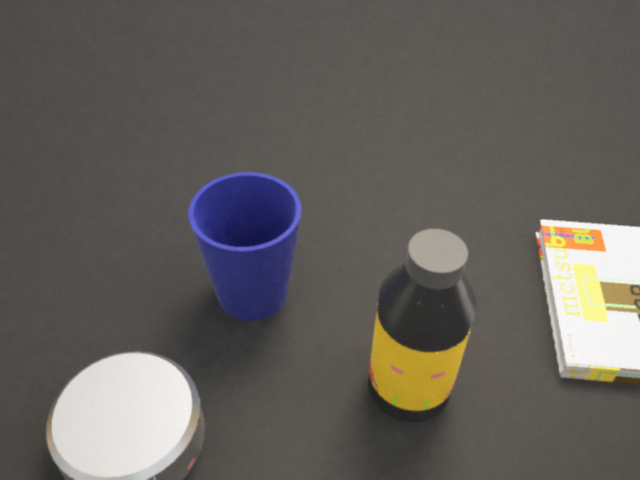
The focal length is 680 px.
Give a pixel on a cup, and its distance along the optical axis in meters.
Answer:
(247,223), 0.472 meters

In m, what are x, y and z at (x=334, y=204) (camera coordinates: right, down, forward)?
(0.012, -0.029, 0.550)

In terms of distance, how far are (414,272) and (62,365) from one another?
247 mm

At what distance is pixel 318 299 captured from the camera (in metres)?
0.48

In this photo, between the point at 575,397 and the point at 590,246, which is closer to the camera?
the point at 575,397

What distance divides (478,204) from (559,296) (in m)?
0.11

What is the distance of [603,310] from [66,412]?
0.35m

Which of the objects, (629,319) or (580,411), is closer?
(580,411)

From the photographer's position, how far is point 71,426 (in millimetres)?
375

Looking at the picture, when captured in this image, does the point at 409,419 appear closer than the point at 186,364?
Yes

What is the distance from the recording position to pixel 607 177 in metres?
0.58

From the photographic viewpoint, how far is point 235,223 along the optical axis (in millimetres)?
469

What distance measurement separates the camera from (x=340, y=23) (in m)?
0.75

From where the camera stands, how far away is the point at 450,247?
344 millimetres

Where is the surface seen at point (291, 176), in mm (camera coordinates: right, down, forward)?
(-24, -54, 573)

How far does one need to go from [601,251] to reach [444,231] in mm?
206

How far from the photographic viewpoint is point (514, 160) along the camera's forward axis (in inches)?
23.31

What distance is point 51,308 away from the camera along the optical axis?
474mm
